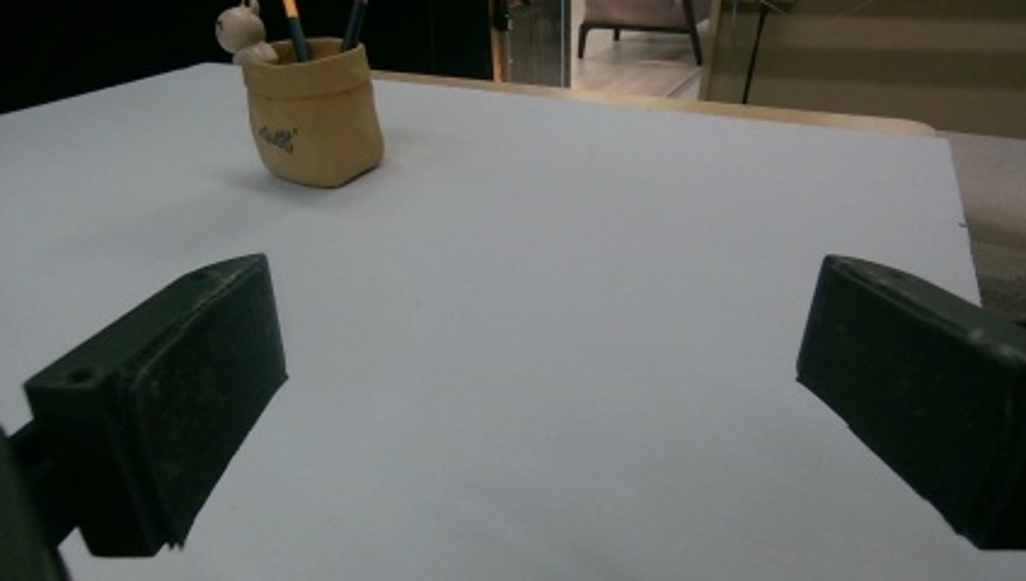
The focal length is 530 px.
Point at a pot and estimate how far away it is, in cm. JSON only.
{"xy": [313, 114], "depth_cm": 30.8}
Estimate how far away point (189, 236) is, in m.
0.297
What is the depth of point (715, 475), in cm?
15.4
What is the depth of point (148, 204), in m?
0.335
